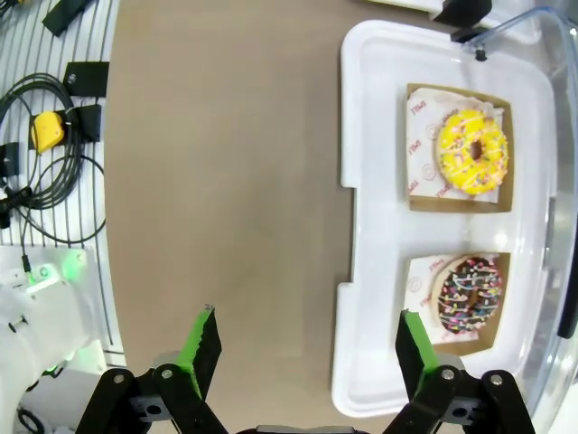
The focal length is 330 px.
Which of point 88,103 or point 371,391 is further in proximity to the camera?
point 88,103

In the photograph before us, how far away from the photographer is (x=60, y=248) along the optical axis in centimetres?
45.3

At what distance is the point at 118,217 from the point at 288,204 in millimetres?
186

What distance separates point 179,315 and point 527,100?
51.6cm

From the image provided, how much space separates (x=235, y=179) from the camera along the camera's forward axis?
0.328 m

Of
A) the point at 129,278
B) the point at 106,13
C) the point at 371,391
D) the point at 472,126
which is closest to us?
the point at 472,126

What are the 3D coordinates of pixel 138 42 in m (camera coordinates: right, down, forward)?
(-0.168, -0.203, 0.296)

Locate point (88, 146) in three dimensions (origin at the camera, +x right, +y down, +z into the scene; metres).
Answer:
(-0.320, -0.123, 0.440)

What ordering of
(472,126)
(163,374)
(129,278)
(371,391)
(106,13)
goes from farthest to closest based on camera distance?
(106,13) > (371,391) > (129,278) > (472,126) > (163,374)

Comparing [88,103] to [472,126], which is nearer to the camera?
[472,126]

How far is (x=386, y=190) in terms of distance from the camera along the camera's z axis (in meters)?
0.334

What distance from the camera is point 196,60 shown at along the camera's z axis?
1.003 ft

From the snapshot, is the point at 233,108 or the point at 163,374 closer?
the point at 163,374

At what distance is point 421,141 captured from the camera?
0.330m

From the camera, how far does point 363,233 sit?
33.8 centimetres

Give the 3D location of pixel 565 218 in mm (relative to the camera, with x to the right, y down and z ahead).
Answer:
(371, -9, 327)

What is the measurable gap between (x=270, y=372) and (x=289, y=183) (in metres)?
0.220

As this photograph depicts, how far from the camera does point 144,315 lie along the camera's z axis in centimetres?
34.1

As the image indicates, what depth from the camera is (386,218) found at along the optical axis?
339 mm

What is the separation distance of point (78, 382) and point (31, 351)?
1349mm

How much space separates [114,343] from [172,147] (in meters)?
0.387

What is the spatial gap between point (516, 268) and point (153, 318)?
46.4 centimetres

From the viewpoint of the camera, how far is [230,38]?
1.000 ft
